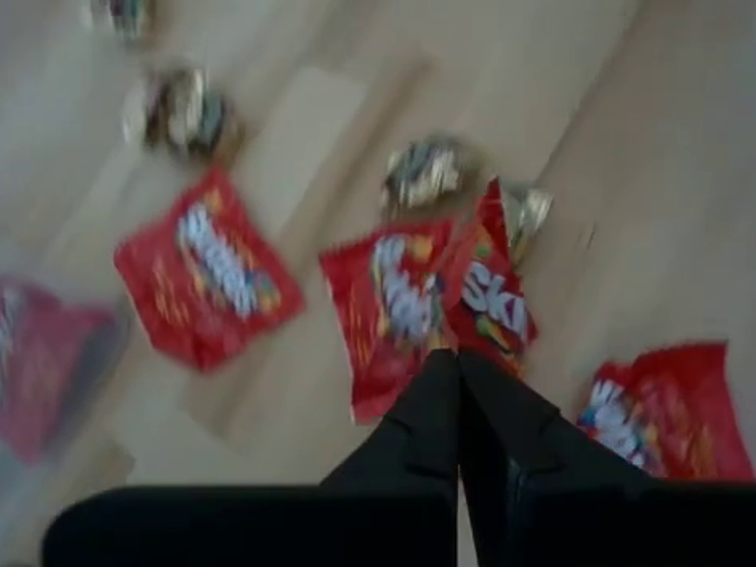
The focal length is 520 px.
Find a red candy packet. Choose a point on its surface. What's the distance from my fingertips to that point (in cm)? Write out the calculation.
Where the fingertips would meet: pixel (447, 373), depth ≈ 11.0 cm
Red candy packet: pixel (215, 293), depth ≈ 23.2 cm
Ahead = object depth - fingertip depth = 23.2 - 11.0 = 12.2 cm
Right of the fingertips ≈ -9.2 cm
Down from the fingertips ≈ -1.4 cm
Straight-line distance = sqrt(ahead^2 + right^2 + down^2) = sqrt(12.2^2 + (-9.2)^2 + (-1.4)^2) = 15.3 cm
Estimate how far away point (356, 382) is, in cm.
20.7
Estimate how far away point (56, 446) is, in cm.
24.1
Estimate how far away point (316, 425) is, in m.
0.219
